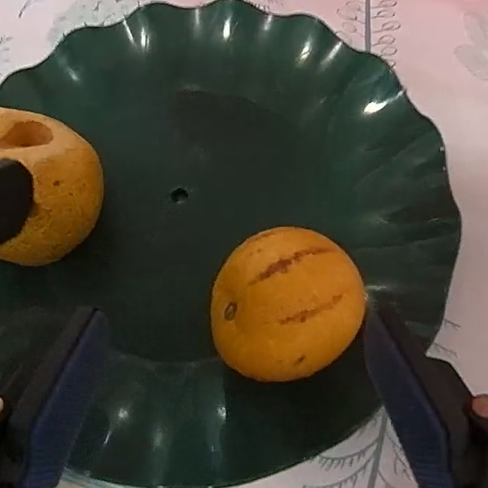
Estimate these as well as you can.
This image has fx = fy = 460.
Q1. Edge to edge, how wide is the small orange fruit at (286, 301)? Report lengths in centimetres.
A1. 5.2 centimetres

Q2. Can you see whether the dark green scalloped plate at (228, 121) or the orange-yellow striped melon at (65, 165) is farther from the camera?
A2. the dark green scalloped plate

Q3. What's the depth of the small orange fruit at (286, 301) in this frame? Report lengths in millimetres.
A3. 135 millimetres

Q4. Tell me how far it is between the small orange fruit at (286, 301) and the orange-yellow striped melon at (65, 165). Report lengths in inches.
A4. 3.8 inches

